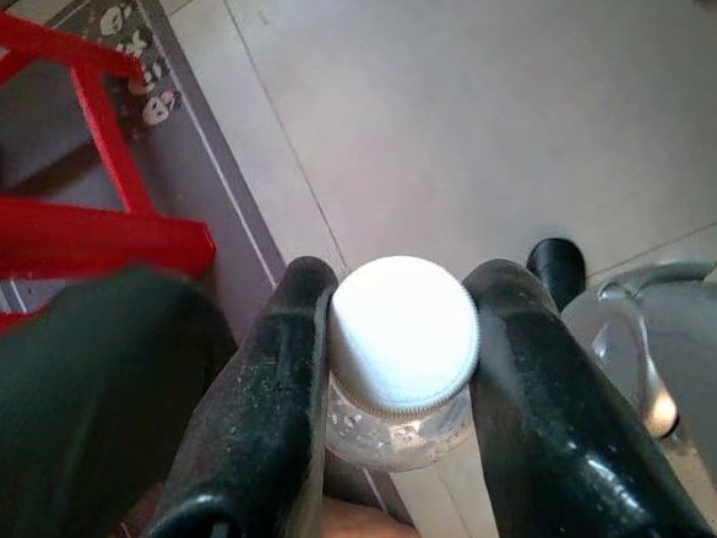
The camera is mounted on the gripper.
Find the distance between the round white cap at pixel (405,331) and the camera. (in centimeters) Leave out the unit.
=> 8.2
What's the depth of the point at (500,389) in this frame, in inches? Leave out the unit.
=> 2.8
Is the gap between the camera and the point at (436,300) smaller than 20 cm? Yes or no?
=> Yes
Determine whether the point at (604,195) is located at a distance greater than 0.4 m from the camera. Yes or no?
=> Yes
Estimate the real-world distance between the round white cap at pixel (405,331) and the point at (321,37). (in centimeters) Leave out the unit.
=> 67.9
